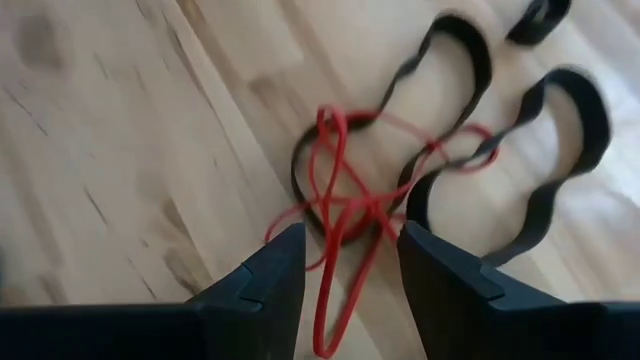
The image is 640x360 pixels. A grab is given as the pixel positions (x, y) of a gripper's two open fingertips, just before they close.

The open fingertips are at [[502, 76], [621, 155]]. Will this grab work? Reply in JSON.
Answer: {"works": true}

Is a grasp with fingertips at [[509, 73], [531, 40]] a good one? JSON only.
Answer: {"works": false, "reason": "misses"}

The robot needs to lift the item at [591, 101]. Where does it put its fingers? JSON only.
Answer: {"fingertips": [[497, 100], [601, 187]]}

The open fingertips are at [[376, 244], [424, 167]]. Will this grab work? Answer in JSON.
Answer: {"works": false, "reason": "finger_hits_object"}

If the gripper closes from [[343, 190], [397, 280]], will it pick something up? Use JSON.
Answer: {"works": false, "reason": "slips"}

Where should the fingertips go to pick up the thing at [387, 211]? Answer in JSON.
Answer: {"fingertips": [[377, 165], [428, 245]]}

